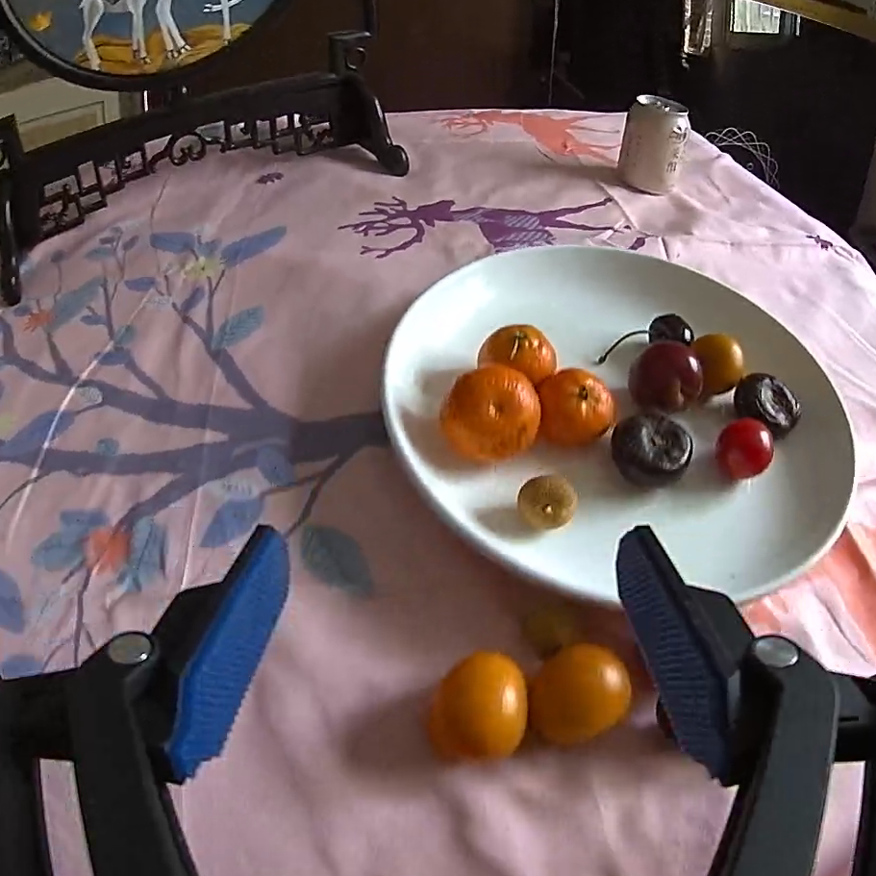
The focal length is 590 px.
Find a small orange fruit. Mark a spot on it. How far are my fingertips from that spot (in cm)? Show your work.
Where the fingertips would meet: pixel (448, 533), depth ≈ 13.1 cm
Small orange fruit: pixel (489, 413), depth ≈ 26.1 cm
Forward = object depth - fingertip depth = 26.1 - 13.1 = 13.0 cm
Right of the fingertips ≈ 1.8 cm
Down from the fingertips ≈ -1.9 cm
Distance = √(forward² + right² + down²) = √(13.0² + 1.8² + (-1.9)²) = 13.3 cm
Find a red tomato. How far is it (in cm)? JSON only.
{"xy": [746, 448], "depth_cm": 26.1}
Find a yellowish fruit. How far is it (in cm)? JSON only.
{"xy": [581, 691], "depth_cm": 17.6}
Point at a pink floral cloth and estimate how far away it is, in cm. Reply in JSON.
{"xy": [57, 461], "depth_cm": 26.8}
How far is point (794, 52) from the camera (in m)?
1.068
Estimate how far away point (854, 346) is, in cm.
36.8
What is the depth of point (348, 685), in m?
0.201
